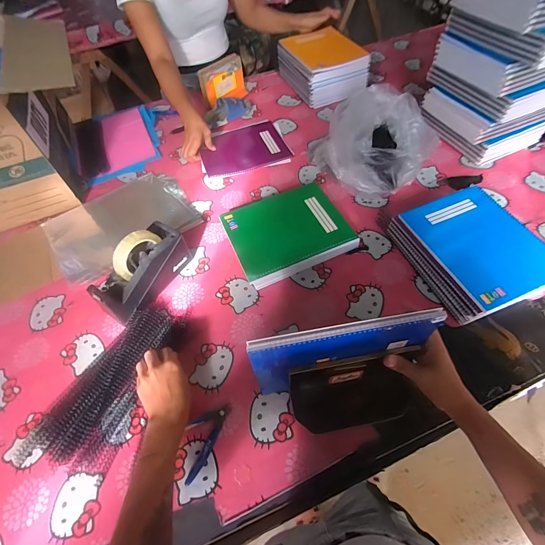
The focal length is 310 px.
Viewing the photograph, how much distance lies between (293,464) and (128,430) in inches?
11.09

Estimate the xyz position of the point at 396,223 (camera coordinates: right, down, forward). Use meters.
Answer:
(0.267, -0.105, 0.679)

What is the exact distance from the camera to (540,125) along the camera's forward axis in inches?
32.66

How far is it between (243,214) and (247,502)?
54.4 centimetres

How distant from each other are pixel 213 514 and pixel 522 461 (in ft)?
1.366

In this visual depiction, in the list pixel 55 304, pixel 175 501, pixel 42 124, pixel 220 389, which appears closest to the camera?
pixel 175 501

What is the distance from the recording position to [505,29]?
0.634 m

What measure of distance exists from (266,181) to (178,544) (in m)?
0.760

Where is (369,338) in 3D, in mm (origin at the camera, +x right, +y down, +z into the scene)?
(141, 97, 459)

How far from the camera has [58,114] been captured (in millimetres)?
937

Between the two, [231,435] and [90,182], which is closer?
[231,435]

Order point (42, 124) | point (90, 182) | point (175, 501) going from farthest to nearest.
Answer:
point (90, 182) > point (42, 124) > point (175, 501)

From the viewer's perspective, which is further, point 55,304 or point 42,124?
point 42,124

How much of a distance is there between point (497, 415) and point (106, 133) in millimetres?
1821

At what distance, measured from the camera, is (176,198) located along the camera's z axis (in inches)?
32.31

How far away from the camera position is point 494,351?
1.865 feet

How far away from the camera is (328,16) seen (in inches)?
42.68

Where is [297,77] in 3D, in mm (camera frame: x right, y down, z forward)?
(83, -644, 1041)

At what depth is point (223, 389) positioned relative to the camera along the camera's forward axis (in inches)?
22.01

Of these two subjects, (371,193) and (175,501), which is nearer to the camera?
(175,501)

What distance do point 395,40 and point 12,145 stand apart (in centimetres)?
136.4

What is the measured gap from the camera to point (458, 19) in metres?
0.717

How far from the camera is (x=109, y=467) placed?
505 mm
